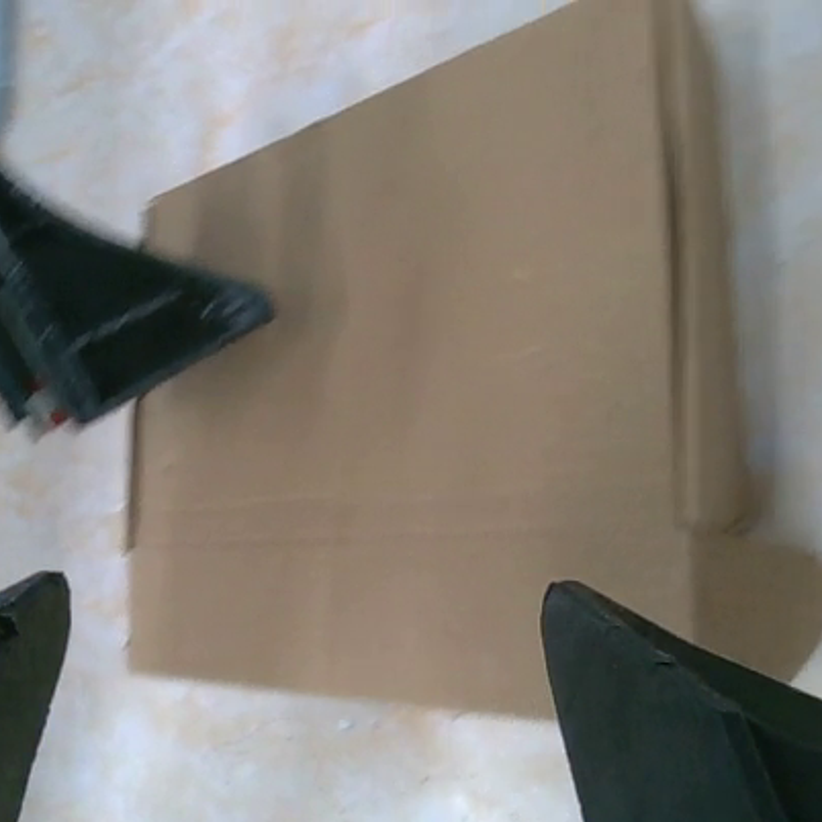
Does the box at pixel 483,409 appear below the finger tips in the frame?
no

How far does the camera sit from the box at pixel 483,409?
270mm

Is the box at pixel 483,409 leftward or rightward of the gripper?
right

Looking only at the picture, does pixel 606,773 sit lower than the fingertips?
yes

